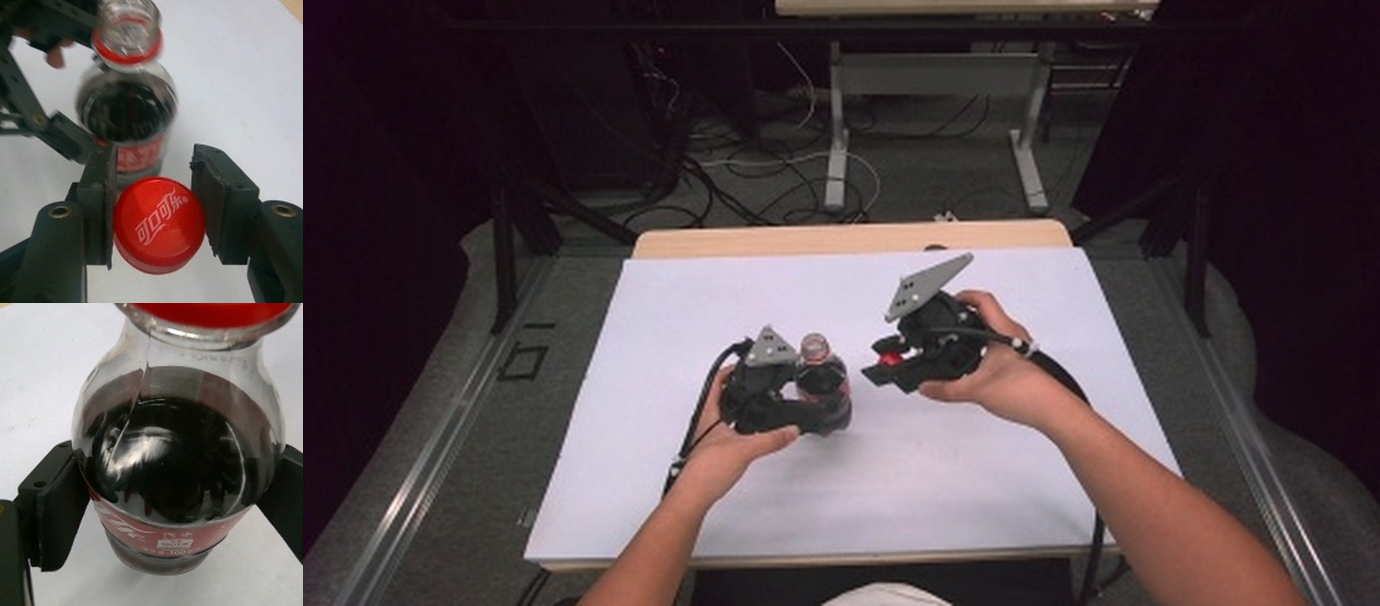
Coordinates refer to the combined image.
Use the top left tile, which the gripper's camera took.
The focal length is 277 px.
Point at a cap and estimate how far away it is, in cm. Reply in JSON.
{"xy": [158, 224], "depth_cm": 8.0}
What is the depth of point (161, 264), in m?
0.076
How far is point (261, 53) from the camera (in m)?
0.376
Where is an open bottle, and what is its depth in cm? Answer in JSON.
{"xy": [127, 107], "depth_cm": 14.5}
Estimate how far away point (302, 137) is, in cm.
32.0
